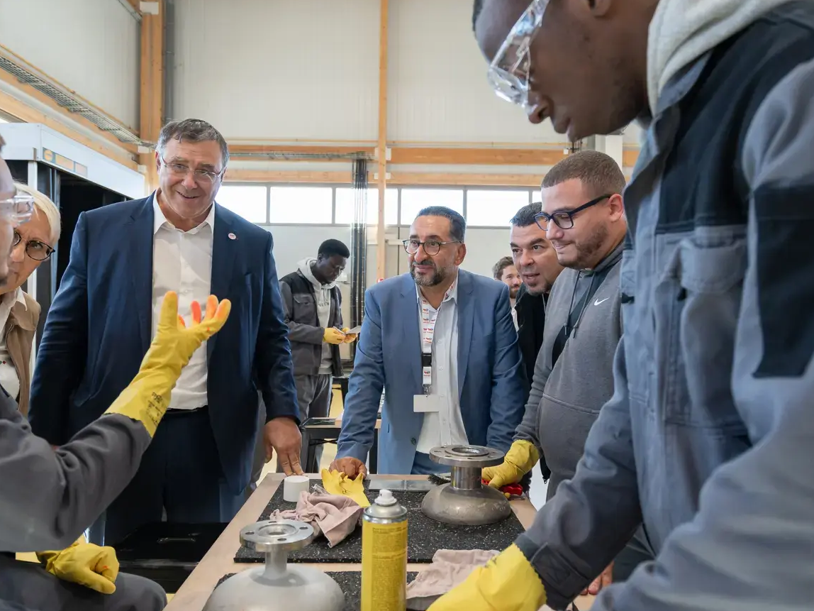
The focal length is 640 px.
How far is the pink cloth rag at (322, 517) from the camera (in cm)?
154.1
